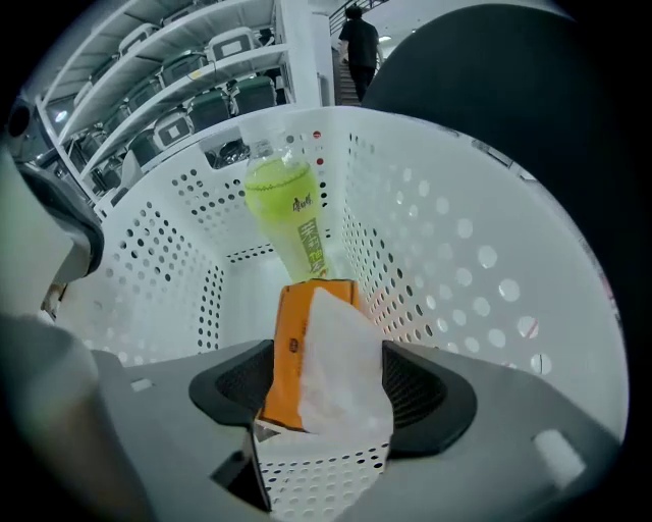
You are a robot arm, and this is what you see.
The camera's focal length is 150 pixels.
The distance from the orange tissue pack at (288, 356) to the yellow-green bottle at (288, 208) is 5.0 in.
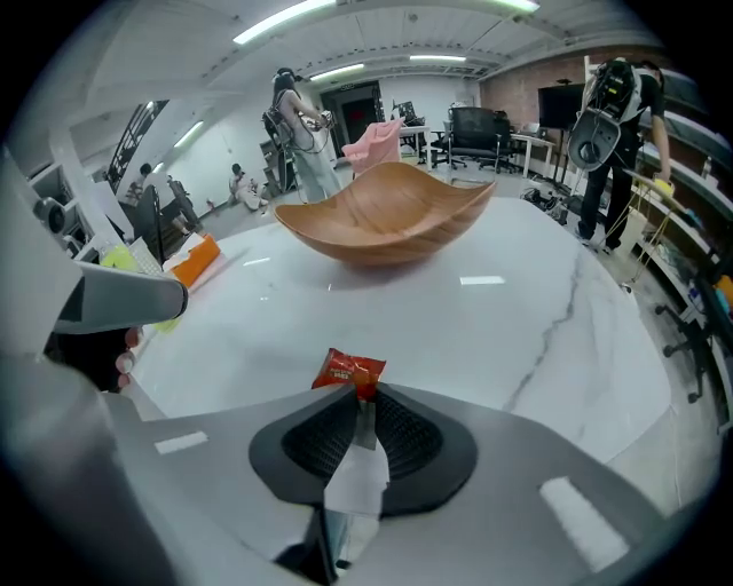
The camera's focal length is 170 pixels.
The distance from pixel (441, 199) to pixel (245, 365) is 12.7 in.
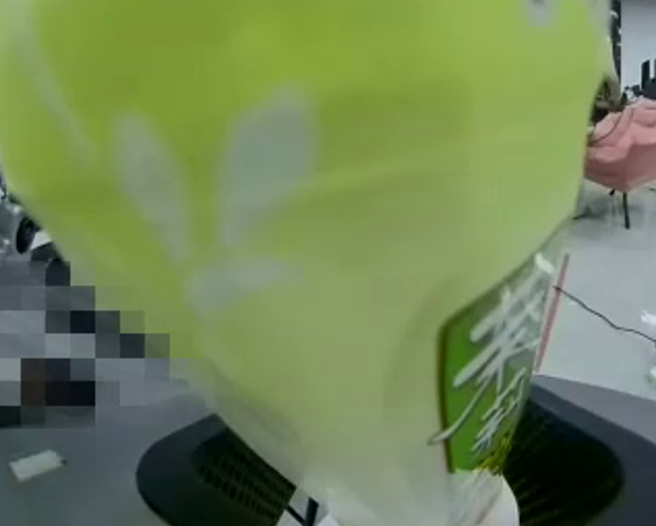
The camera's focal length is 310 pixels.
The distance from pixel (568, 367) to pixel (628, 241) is 45.8 in.
